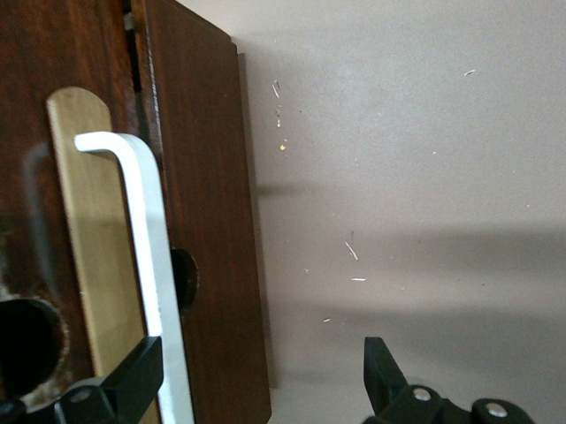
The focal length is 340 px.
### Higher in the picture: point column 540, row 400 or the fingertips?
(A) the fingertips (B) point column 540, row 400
(A)

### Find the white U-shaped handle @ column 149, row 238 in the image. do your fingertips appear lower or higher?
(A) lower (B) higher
(A)

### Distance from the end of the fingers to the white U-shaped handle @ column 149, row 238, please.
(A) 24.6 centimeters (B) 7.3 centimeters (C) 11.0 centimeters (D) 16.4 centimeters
(B)

